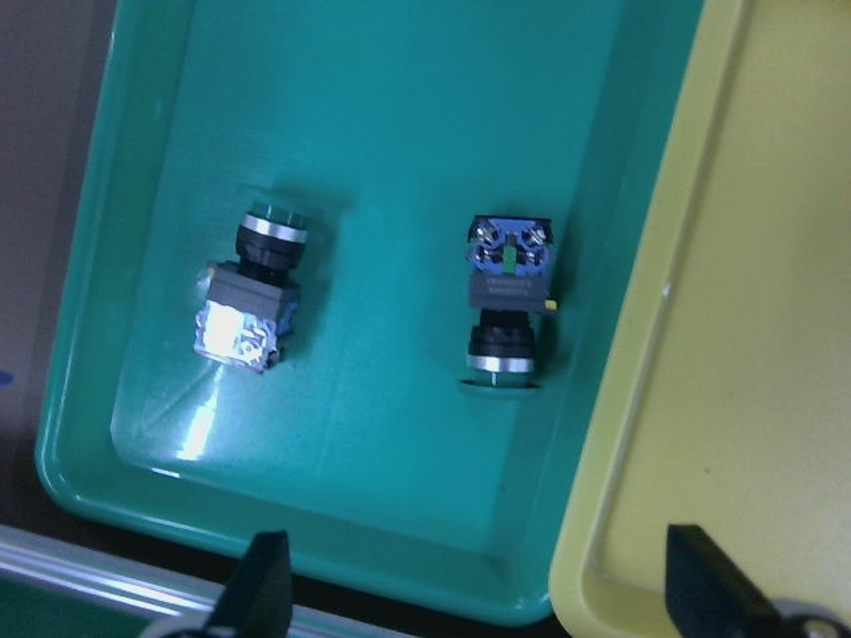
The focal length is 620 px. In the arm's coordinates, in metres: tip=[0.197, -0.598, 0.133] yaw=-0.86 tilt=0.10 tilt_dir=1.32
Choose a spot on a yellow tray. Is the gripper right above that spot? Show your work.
Yellow tray: pixel (720, 431)
Where the gripper would land: (471, 432)
Gap right in the image ≈ 0.114 m
Gap up in the image ≈ 0.001 m
Image right, in the arm's axes = (cos(yaw), sin(yaw)) = (cos(-0.86), sin(-0.86)) = (0.652, -0.758)
Image up, in the arm's axes = (-sin(yaw), cos(yaw)) = (0.758, 0.652)
Move = gap right × image right + gap up × image up = 0.114 × (0.652, -0.758) + 0.001 × (0.758, 0.652) = (0.075, -0.086) m
New position = tip + move = (0.197, -0.598) + (0.075, -0.086) = (0.272, -0.684) m
Length of the move = √(0.075² + (-0.086)²) = 0.114 m
Lined up (within 0.02 m)? 0.114 ≥ 0.02, so no
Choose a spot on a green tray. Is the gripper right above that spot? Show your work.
Green tray: pixel (406, 118)
Where the gripper would land: (471, 432)
Gap right in the image ≈ -0.027 m
Gap up in the image ≈ 0.147 m
Image right, in the arm's axes = (cos(yaw), sin(yaw)) = (cos(-0.86), sin(-0.86)) = (0.652, -0.758)
Image up, in the arm's axes = (-sin(yaw), cos(yaw)) = (0.758, 0.652)
Move = gap right × image right + gap up × image up = -0.027 × (0.652, -0.758) + 0.147 × (0.758, 0.652) = (0.094, 0.116) m
New position = tip + move = (0.197, -0.598) + (0.094, 0.116) = (0.291, -0.482) m
Length of the move = √(0.094² + 0.116²) = 0.149 m
Lined up (within 0.02 m)? 0.149 ≥ 0.02, so no
